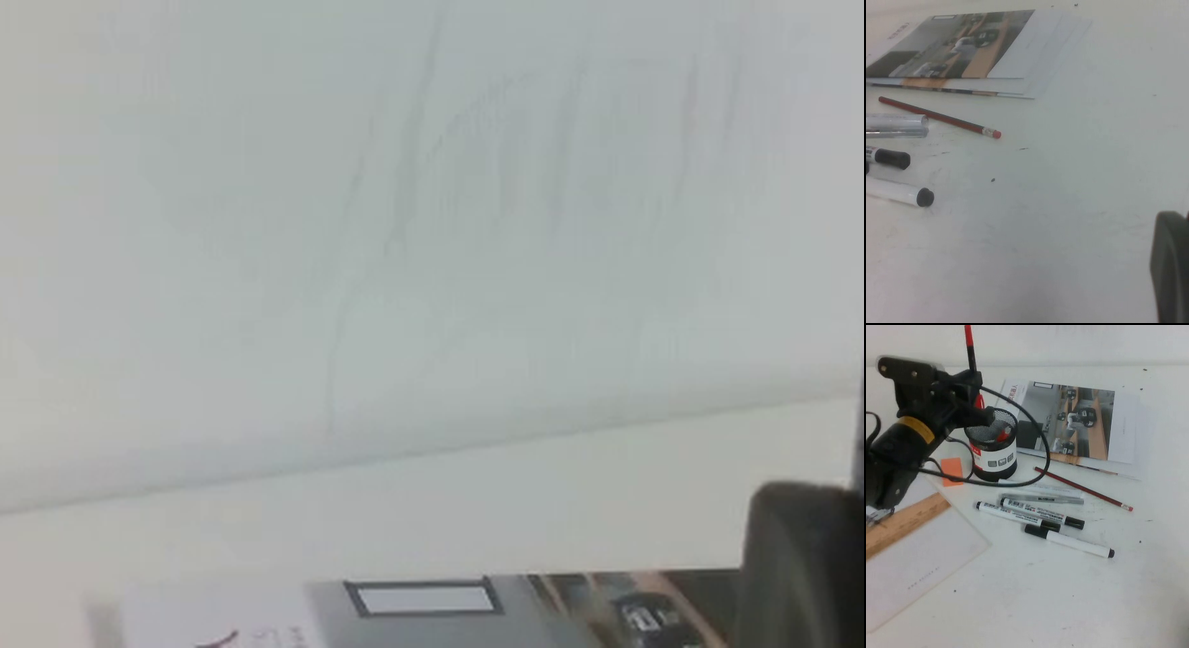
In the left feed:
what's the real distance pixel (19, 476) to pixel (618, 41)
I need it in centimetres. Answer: 22.6
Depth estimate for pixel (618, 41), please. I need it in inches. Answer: 18.9
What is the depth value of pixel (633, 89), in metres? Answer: 0.492
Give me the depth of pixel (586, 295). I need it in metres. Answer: 0.523
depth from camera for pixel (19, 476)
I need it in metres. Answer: 0.451
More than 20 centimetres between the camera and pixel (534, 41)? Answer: Yes.
